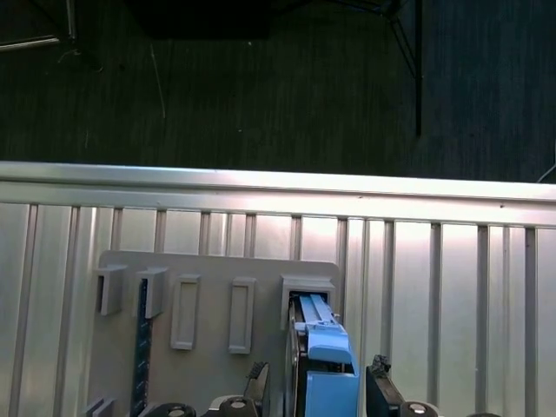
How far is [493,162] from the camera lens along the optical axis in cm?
113.1

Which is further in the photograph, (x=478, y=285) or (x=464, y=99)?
(x=464, y=99)

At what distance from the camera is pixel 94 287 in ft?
0.885

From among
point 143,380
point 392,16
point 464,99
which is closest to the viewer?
point 143,380

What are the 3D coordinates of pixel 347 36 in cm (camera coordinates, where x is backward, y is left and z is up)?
(-118.8, -24.0, 61.1)

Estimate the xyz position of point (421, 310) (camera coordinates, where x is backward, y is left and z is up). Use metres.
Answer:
(-0.288, -0.121, -0.083)

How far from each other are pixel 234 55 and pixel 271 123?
0.280 metres

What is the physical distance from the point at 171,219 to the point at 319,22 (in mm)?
1144

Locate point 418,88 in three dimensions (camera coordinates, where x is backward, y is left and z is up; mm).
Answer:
(-1051, -431, 383)

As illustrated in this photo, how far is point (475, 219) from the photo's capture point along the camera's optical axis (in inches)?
11.49

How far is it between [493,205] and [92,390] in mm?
375

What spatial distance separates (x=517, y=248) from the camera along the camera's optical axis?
28.9cm

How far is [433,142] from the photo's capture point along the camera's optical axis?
1144 mm

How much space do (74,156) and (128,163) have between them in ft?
0.645

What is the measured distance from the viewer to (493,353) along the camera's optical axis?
28.3 cm

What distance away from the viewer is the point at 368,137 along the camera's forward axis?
3.786 ft

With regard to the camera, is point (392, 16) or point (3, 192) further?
point (392, 16)

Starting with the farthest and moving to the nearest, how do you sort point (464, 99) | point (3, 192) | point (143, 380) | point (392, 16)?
point (464, 99) → point (392, 16) → point (3, 192) → point (143, 380)

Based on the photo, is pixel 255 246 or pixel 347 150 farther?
pixel 347 150

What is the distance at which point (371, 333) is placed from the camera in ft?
0.945

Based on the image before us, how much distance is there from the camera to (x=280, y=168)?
3.801 ft

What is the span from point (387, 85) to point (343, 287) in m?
1.056

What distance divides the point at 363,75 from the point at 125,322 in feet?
3.715
